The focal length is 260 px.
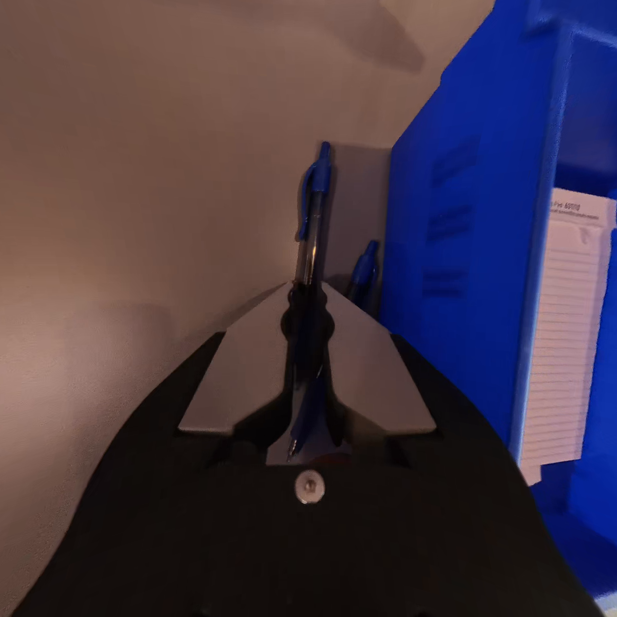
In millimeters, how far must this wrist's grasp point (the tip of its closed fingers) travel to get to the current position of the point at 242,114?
99

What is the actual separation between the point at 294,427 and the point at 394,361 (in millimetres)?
99

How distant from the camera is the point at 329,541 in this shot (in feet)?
0.141

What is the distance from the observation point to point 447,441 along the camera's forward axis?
0.201 feet

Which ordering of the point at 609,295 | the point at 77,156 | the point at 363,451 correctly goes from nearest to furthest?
the point at 363,451 < the point at 77,156 < the point at 609,295

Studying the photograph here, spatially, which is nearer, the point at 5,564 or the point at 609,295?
the point at 5,564

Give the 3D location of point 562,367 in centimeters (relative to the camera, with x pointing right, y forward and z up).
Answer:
(19.8, 20.2, -4.6)

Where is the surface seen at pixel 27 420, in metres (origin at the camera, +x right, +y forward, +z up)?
(-0.141, 0.130, -0.056)

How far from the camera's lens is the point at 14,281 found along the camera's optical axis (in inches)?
4.90

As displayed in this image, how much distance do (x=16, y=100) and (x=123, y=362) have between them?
131 mm

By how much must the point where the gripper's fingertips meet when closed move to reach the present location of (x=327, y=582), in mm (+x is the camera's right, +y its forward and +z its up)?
(3, -114, -56)

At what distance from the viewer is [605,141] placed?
143 millimetres

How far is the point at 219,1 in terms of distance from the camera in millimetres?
134

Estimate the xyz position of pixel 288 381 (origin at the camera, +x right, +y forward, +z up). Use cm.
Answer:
(-0.6, 7.6, -2.1)

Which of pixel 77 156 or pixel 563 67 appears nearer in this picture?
pixel 563 67

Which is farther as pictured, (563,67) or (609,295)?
(609,295)

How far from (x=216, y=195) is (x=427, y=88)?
14.8cm

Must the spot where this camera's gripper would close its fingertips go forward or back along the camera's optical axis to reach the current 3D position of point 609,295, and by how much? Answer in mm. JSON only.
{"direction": "forward", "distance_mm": 46}

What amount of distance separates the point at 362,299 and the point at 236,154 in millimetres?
109

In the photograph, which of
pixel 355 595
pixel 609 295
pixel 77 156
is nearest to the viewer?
pixel 355 595

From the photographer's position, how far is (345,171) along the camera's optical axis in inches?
6.15

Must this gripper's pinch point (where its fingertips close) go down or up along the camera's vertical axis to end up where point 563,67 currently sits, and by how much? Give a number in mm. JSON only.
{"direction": "up", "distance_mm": 42}

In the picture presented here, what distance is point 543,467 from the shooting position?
208 millimetres

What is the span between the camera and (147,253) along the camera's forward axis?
13.6 cm

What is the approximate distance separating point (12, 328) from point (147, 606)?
153 millimetres

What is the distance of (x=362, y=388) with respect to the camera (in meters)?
0.074

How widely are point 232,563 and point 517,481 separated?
0.189ft
